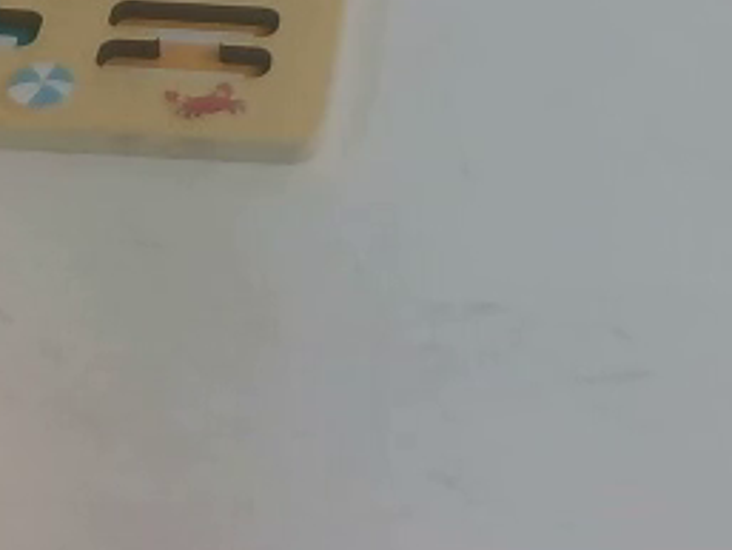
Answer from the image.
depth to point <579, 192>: 332 mm.
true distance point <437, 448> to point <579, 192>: 69 mm.
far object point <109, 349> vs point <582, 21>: Point <582, 21>.
